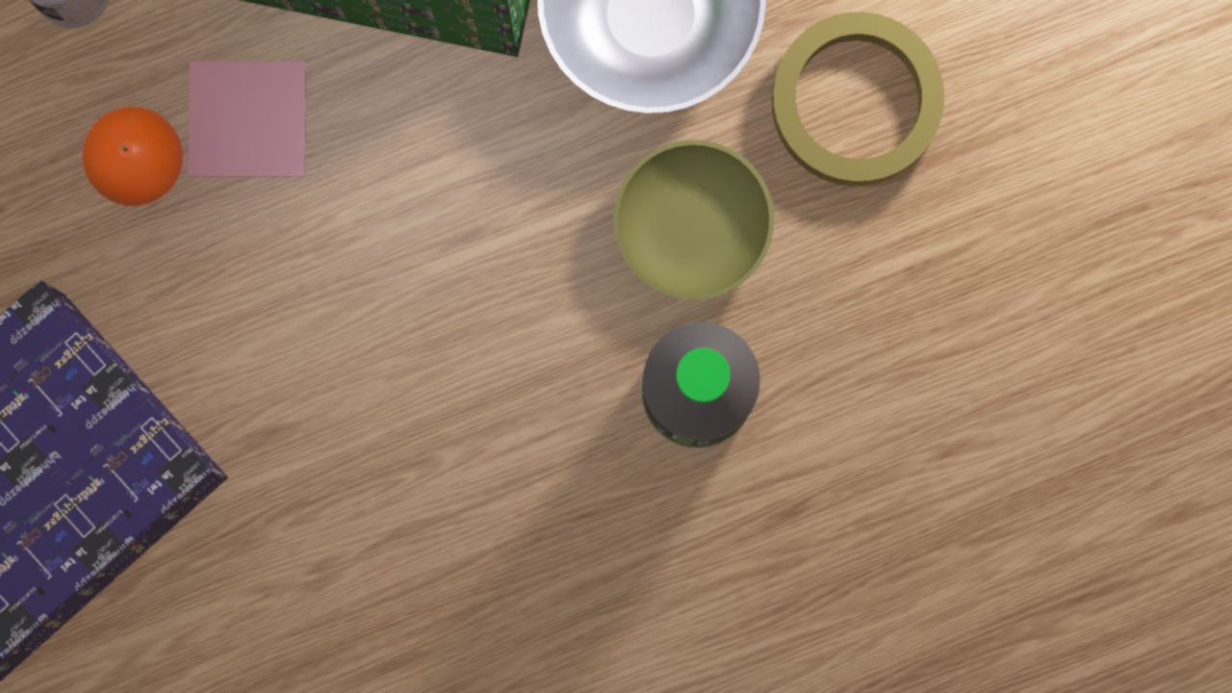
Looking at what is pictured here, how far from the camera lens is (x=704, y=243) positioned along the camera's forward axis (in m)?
1.95

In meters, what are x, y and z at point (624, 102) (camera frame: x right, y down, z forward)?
(0.005, -0.146, 1.927)

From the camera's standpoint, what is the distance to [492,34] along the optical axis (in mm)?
1902

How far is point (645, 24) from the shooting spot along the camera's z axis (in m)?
1.96

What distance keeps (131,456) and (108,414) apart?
0.092ft

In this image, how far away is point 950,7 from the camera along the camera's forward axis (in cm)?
196.8

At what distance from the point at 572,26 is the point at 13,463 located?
1.388 feet

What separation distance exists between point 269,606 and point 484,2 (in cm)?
39.6

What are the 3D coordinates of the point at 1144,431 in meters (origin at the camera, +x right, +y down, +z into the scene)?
(0.318, 0.051, 1.945)

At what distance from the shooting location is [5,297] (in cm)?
195.3

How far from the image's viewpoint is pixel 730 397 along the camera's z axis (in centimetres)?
183.3

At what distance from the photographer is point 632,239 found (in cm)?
194.4

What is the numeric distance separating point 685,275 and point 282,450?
265mm

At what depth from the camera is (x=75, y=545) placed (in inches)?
73.03

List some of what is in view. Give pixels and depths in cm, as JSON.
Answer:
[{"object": "tile", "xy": [246, 118], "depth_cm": 196.0}]
